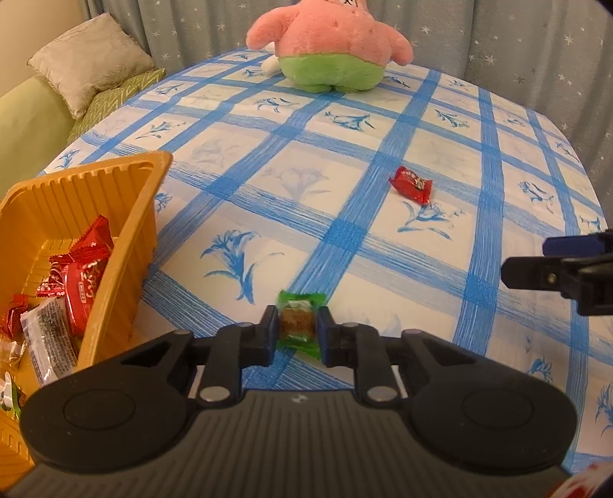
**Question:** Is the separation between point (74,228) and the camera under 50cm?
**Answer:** yes

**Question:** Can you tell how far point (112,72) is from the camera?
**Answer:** approx. 77.0cm

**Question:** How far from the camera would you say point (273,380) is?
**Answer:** approx. 14.9cm

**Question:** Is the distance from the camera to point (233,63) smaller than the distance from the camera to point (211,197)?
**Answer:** no

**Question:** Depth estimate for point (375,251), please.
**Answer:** approx. 20.5cm

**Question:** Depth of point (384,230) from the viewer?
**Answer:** approx. 21.7cm

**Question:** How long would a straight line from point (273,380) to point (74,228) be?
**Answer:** approx. 22.8cm

